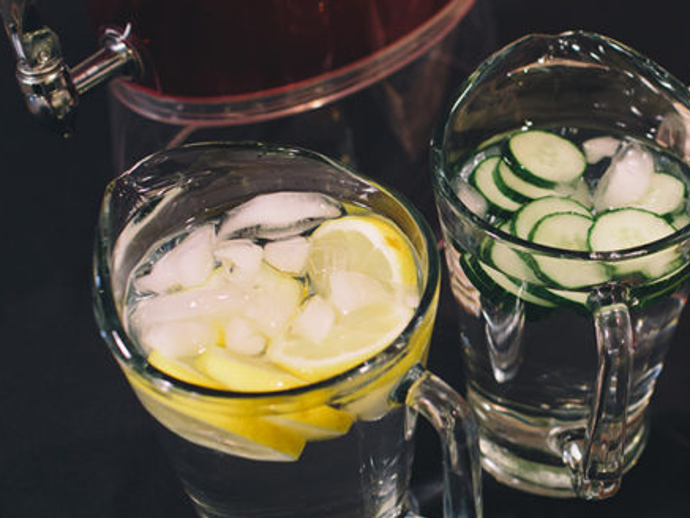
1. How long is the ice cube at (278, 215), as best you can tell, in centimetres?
5.6 cm
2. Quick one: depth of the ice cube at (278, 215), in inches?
30.0 in
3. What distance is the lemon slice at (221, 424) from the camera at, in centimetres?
67.3 cm
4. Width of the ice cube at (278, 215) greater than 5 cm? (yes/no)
No
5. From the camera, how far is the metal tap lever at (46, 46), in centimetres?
74.3 cm
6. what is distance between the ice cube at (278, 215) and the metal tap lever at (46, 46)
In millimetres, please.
126 mm
